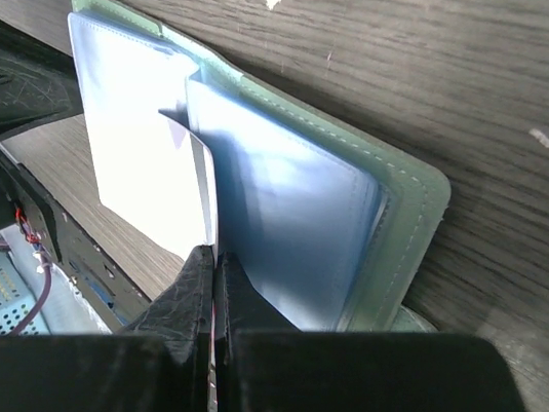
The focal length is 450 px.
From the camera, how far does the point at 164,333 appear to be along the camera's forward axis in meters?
0.076

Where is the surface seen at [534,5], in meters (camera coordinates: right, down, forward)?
(0.039, -0.030, 0.072)

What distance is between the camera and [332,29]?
0.321ft

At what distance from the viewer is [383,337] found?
0.116ft

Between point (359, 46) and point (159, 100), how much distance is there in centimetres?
7.6

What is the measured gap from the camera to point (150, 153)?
16.3 cm

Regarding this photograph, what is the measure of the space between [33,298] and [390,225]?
80.2cm

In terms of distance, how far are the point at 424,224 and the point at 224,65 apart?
0.067m

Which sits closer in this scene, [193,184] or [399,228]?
[399,228]

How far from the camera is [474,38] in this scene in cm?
8.0

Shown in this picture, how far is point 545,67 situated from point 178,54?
0.096 meters

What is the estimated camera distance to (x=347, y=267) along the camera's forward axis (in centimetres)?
11.2

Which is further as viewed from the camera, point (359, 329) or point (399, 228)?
point (359, 329)

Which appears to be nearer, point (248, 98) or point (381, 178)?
point (381, 178)

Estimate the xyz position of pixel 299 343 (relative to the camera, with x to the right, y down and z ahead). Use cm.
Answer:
(0.2, 1.1, 3.4)

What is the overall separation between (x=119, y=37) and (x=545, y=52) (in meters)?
0.124

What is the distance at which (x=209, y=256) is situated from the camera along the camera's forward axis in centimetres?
13.3

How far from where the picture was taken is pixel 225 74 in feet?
0.407

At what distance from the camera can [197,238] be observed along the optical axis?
16.8 cm

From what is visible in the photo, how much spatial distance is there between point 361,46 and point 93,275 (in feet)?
1.069

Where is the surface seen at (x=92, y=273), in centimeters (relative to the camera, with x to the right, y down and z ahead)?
(-15.3, 5.7, 35.9)

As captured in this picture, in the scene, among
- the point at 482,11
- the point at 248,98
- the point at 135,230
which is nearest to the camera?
the point at 482,11

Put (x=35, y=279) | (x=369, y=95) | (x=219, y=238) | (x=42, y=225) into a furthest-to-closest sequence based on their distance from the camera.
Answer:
(x=35, y=279)
(x=42, y=225)
(x=219, y=238)
(x=369, y=95)
